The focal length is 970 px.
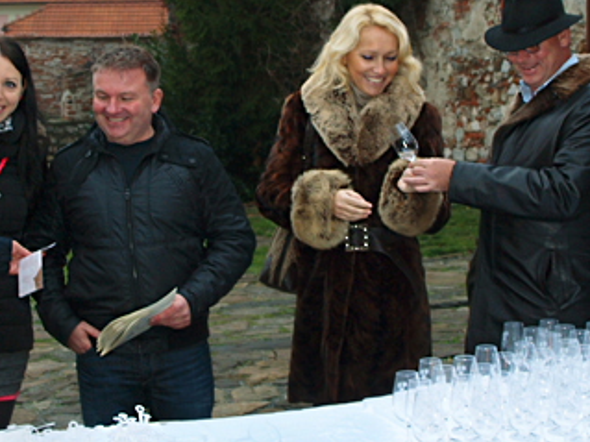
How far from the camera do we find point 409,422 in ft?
6.96

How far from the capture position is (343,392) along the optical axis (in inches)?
129

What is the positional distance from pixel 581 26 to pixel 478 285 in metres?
7.12

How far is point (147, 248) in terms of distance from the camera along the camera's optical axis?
2877mm

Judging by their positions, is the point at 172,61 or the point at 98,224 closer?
the point at 98,224

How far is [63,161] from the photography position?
9.74 ft

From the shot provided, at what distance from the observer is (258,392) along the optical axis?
4.87 meters

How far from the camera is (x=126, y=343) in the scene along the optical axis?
290 centimetres

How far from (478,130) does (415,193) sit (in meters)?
8.96

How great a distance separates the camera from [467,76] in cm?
1198

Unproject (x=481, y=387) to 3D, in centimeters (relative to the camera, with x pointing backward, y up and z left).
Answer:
(-214, -36, -40)

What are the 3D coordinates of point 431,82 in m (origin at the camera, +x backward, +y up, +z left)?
(-12.92, 1.87, -1.84)

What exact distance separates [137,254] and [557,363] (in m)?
1.25

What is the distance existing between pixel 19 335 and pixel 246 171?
10.5 metres

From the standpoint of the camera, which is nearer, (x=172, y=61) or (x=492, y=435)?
(x=492, y=435)

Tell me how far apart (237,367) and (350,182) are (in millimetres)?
2408

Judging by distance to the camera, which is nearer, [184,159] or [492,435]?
[492,435]

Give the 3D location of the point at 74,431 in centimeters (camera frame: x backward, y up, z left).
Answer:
(-216, -45, 48)

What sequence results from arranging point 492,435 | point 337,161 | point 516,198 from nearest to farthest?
1. point 492,435
2. point 516,198
3. point 337,161

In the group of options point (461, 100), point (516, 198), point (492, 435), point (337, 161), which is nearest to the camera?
point (492, 435)

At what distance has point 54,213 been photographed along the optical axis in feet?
9.75

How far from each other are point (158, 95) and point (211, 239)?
1.56ft

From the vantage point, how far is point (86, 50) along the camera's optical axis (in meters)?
19.4
